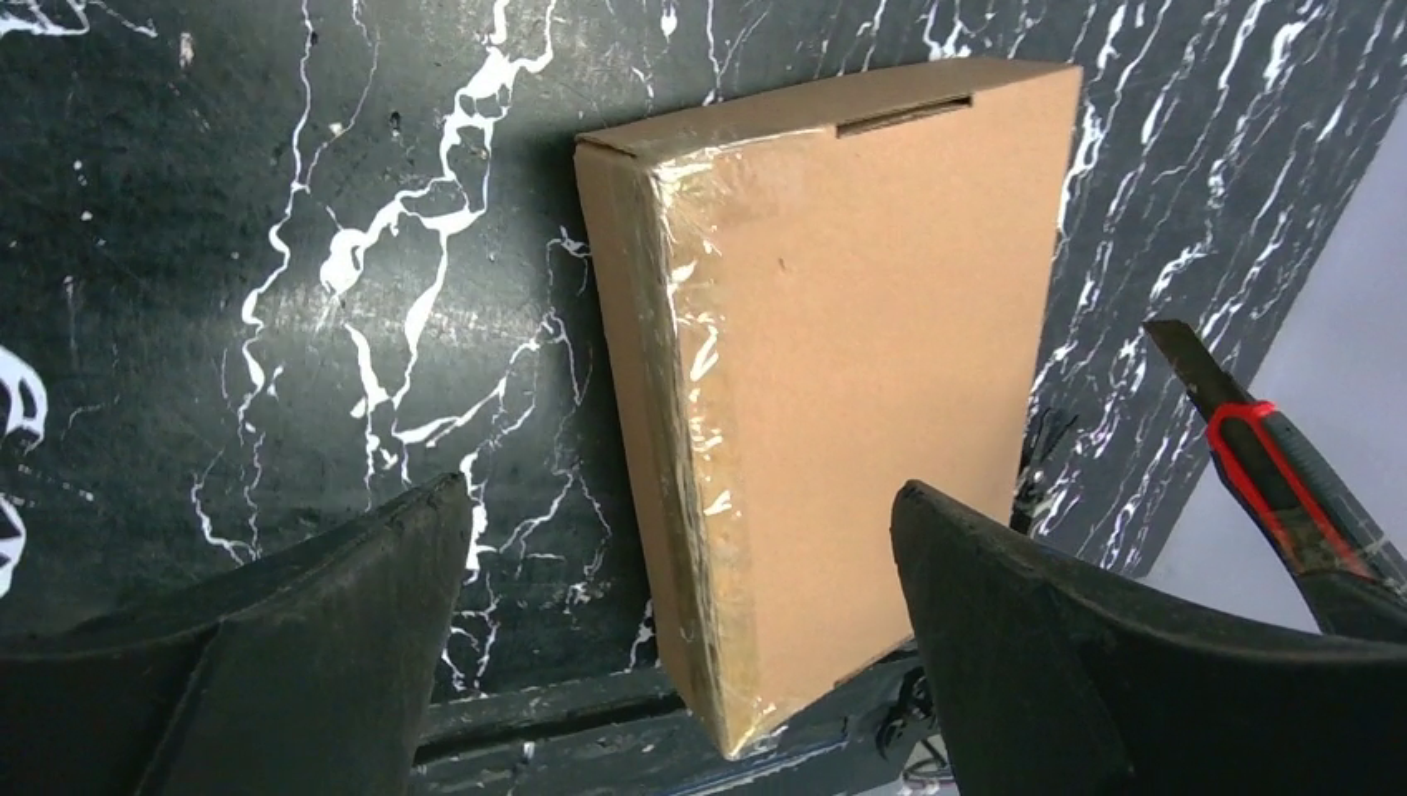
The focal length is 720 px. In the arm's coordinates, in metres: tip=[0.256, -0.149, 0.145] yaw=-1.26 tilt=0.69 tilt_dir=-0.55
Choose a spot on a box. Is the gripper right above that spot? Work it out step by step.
Box: at (823, 214)
Going straight down, the gripper lands at: (485, 318)
Error right in the image ≈ 0.091 m
Error up in the image ≈ 0.038 m
Image right, in the arm's axes = (cos(yaw), sin(yaw)) = (cos(-1.26), sin(-1.26)) = (0.306, -0.952)
Image up, in the arm's axes = (-sin(yaw), cos(yaw)) = (0.952, 0.306)
Move = error right × image right + error up × image up = 0.091 × (0.306, -0.952) + 0.038 × (0.952, 0.306) = (0.064, -0.075) m
Target = tip + move = (0.256, -0.149) + (0.064, -0.075) = (0.320, -0.224) m
Length of the move = √(0.064² + (-0.075)²) = 0.099 m
Lined up (within 0.02 m)? 0.099 ≥ 0.02, so no
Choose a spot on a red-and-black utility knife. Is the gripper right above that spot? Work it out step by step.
Red-and-black utility knife: at (1346, 564)
Going straight down, the gripper lands at: (485, 318)
Error right in the image ≈ 0.247 m
Error up in the image ≈ -0.081 m
Image right, in the arm's axes = (cos(yaw), sin(yaw)) = (cos(-1.26), sin(-1.26)) = (0.306, -0.952)
Image up, in the arm's axes = (-sin(yaw), cos(yaw)) = (0.952, 0.306)
Move = error right × image right + error up × image up = 0.247 × (0.306, -0.952) + (-0.081) × (0.952, 0.306) = (-0.002, -0.260) m
Target = tip + move = (0.256, -0.149) + (-0.002, -0.260) = (0.254, -0.409) m
Length of the move = √((-0.002)² + (-0.260)²) = 0.260 m
Lined up (within 0.02 m)? 0.260 ≥ 0.02, so no
